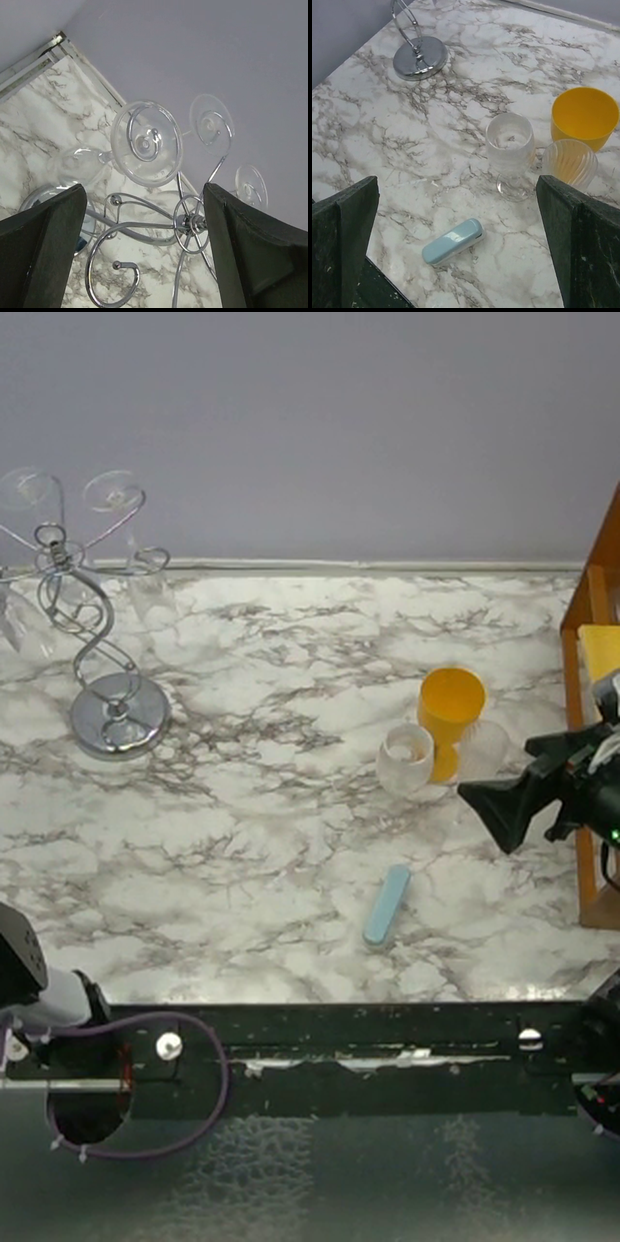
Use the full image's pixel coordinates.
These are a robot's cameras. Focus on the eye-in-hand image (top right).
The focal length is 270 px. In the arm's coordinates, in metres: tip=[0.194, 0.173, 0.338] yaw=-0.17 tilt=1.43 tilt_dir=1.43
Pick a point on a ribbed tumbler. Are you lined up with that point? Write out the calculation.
Ribbed tumbler: pixel (570, 163)
Spot straight below the gripper: (503, 263)
Gap right in the picture ≈ 0.094 m
Gap up in the picture ≈ 0.075 m
Picture right, in the arm's axes = (cos(yaw), sin(yaw)) = (cos(-0.17), sin(-0.17)) = (0.986, -0.169)
Picture up, in the arm's axes = (-sin(yaw), cos(yaw)) = (0.169, 0.986)
Move = gap right * picture right + gap up * picture up = 0.094 * (0.986, -0.169) + 0.075 * (0.169, 0.986) = (0.105, 0.058) m
New position = tip + move = (0.194, 0.173) + (0.105, 0.058) = (0.299, 0.231) m
Distance to move = sqrt(0.105^2 + 0.058^2) = 0.120 m
Lined up (within 0.02 m)? 0.120 >= 0.02, so no
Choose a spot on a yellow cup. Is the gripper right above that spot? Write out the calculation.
Yellow cup: pixel (585, 115)
Spot straight below the gripper: (503, 263)
Gap right in the picture ≈ 0.139 m
Gap up in the picture ≈ 0.170 m
Picture right, in the arm's axes = (cos(yaw), sin(yaw)) = (cos(-0.17), sin(-0.17)) = (0.986, -0.169)
Picture up, in the arm's axes = (-sin(yaw), cos(yaw)) = (0.169, 0.986)
Move = gap right * picture right + gap up * picture up = 0.139 * (0.986, -0.169) + 0.170 * (0.169, 0.986) = (0.166, 0.144) m
New position = tip + move = (0.194, 0.173) + (0.166, 0.144) = (0.360, 0.317) m
Distance to move = sqrt(0.166^2 + 0.144^2) = 0.220 m
Lined up (within 0.02 m)? 0.220 >= 0.02, so no
